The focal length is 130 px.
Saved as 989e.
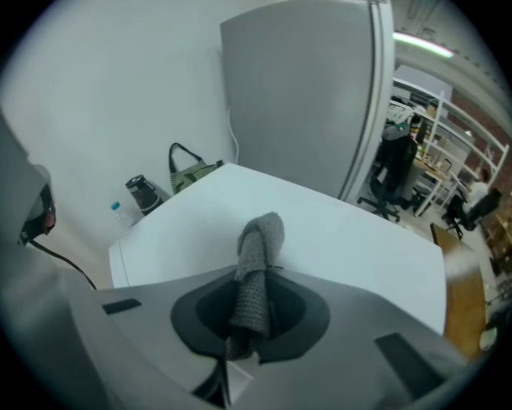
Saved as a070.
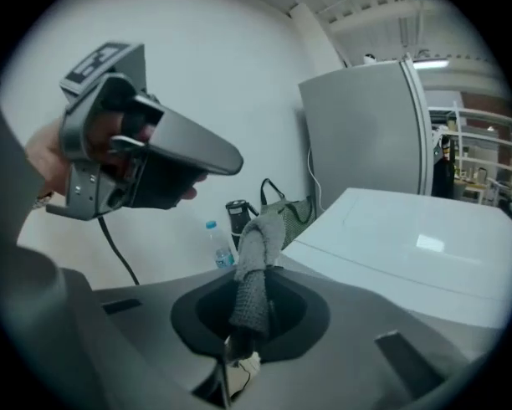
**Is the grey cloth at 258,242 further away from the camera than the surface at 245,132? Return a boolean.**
false

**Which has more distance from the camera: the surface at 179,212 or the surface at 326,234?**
the surface at 179,212

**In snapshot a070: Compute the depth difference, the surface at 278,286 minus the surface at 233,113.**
-370 mm

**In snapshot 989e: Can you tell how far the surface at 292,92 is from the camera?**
334 mm

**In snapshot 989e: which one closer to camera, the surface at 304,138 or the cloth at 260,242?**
the cloth at 260,242

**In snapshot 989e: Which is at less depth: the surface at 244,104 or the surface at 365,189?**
the surface at 244,104

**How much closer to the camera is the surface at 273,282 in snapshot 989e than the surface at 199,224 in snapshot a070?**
334 mm

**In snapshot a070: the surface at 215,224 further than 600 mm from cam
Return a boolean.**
false

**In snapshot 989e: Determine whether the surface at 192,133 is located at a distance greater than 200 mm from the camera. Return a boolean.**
true

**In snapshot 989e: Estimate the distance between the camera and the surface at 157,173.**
421 mm

